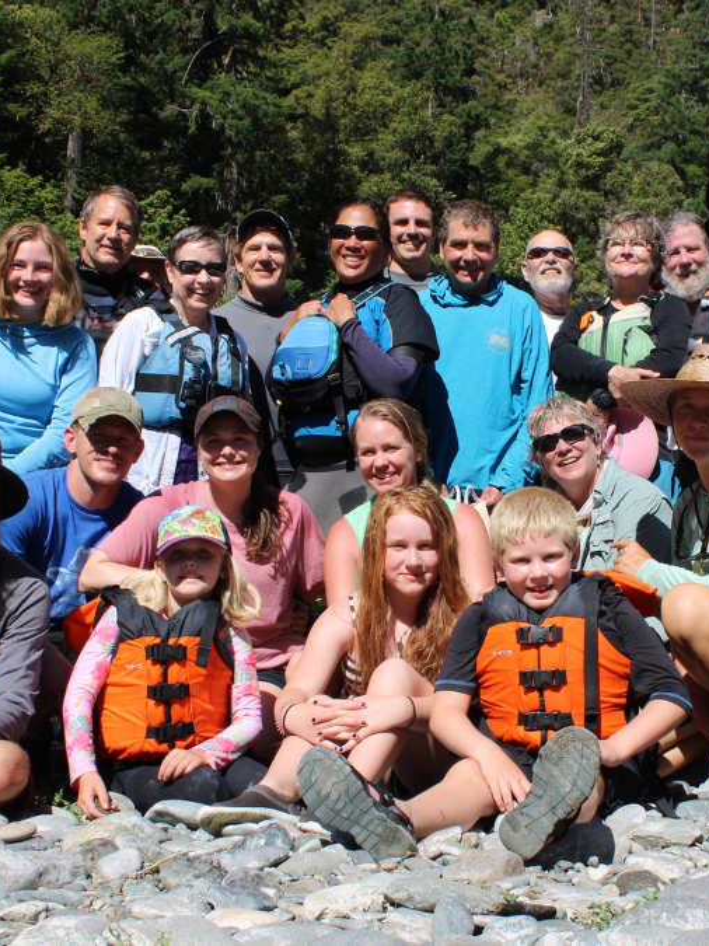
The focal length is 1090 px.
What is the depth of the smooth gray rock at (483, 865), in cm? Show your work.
Edge pixels: (443, 874), (522, 859)
True size ≈ 23.7 cm
Size in the image = √((522 − 443)² + (874 − 859)²) = 80 px
Distance from the camera = focal length × true size ÷ size in the image = 1090 × 23.7 ÷ 80 = 322.9 cm
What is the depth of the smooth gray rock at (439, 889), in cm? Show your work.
Edge pixels: (382, 888), (503, 900)
True size ≈ 32.8 cm
Size in the image = √((503 − 382)² + (900 − 888)²) = 122 px
Distance from the camera = focal length × true size ÷ size in the image = 1090 × 32.8 ÷ 122 = 293.0 cm
